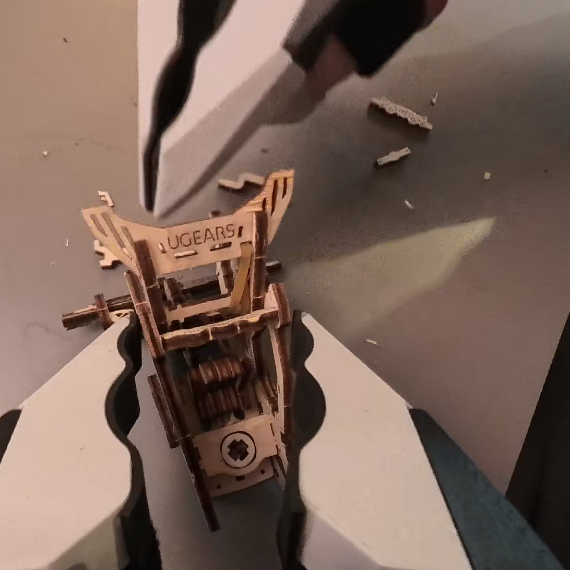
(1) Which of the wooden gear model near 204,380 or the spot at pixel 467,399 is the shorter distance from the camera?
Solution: In the depth comparison of the wooden gear model near 204,380 and the spot at pixel 467,399, the closer one is the wooden gear model near 204,380.
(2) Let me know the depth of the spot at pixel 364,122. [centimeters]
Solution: The camera is separated from the spot at pixel 364,122 by 23.5 cm.
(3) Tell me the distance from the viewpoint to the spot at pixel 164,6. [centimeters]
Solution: The z-distance from the camera to the spot at pixel 164,6 is 13.3 cm.
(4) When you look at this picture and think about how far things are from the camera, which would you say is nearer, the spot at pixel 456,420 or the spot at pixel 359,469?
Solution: Between the spot at pixel 456,420 and the spot at pixel 359,469, the one that comes first in depth is the spot at pixel 359,469.
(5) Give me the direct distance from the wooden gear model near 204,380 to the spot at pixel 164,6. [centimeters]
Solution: Measured point to point, the wooden gear model near 204,380 and the spot at pixel 164,6 are 11.0 cm apart.
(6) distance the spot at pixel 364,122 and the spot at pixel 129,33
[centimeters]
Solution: Straight-line distance, the spot at pixel 364,122 to the spot at pixel 129,33: 12.4 cm.
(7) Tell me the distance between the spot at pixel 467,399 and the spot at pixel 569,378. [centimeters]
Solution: Straight-line distance, the spot at pixel 467,399 to the spot at pixel 569,378: 5.0 cm.
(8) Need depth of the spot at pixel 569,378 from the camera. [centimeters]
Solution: The depth of the spot at pixel 569,378 is 20.5 cm.
